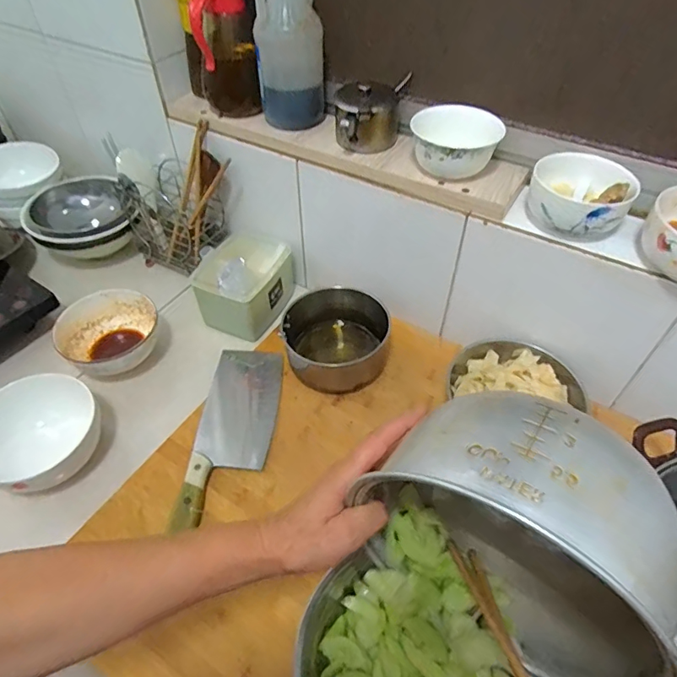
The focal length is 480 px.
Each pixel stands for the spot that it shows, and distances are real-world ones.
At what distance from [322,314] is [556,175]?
1.141ft

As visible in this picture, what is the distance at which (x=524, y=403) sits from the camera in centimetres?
30.5

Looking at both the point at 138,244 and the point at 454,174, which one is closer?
the point at 454,174

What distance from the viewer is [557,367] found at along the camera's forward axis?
25.03 inches

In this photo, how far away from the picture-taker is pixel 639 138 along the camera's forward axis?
54.5cm

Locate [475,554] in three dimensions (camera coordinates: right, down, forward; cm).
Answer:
(11.6, 18.2, 40.9)

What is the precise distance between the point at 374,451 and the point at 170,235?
0.647m

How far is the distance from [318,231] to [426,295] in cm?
19.4

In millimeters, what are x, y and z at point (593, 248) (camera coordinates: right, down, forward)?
(295, -104, 560)

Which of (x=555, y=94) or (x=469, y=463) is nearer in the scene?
(x=469, y=463)

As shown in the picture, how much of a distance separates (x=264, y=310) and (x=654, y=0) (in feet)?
1.968

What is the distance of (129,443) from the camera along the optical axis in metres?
0.668

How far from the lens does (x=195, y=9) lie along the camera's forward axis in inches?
24.47

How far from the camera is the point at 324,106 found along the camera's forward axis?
0.698 meters

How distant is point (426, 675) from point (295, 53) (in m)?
0.715

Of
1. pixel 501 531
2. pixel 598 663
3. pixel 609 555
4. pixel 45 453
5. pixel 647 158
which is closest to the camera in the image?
pixel 609 555

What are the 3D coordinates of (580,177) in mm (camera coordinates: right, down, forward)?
(283, -188, 566)

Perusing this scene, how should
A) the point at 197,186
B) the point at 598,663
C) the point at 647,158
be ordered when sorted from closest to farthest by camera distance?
the point at 598,663, the point at 647,158, the point at 197,186

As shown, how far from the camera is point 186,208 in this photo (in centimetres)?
80.0

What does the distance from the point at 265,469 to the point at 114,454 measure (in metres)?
0.229

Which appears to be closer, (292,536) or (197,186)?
(292,536)

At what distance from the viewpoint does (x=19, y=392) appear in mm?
621

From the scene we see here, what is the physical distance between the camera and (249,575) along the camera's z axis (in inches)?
13.28
